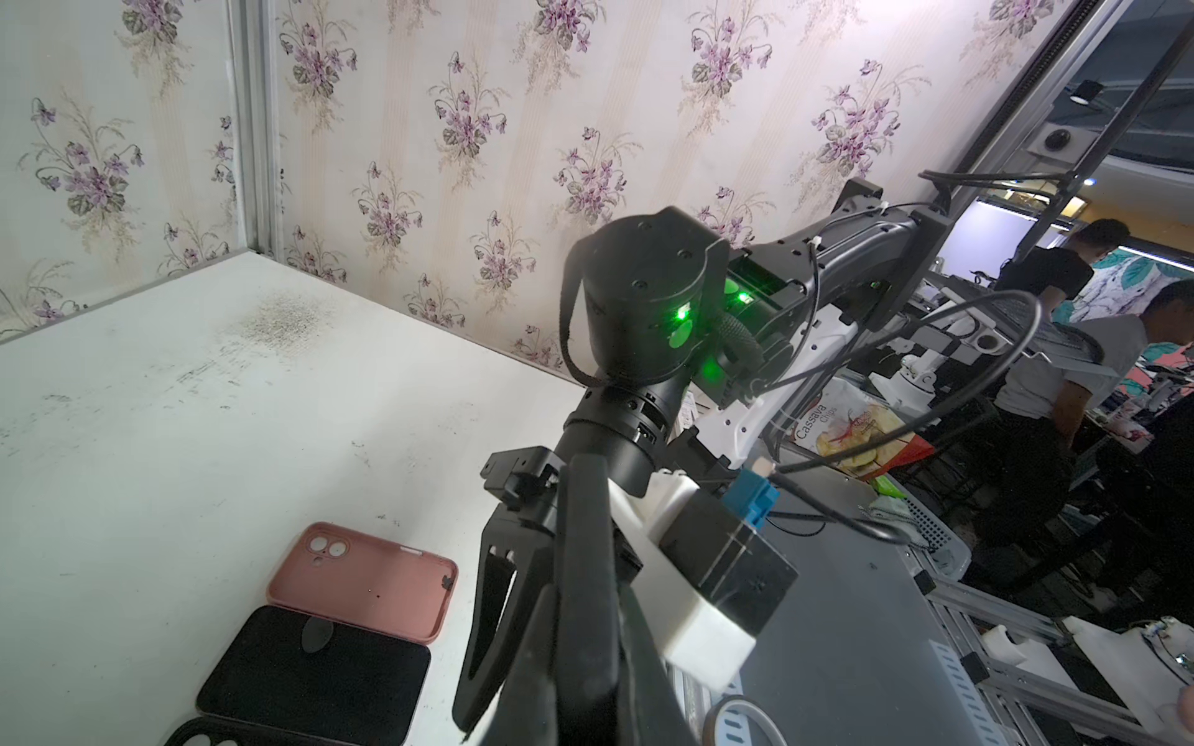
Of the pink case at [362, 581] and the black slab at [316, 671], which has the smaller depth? I'd say the black slab.
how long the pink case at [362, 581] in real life About 6.0 inches, I think.
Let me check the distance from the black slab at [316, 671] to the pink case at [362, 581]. Roughly 2.9 inches in a straight line.
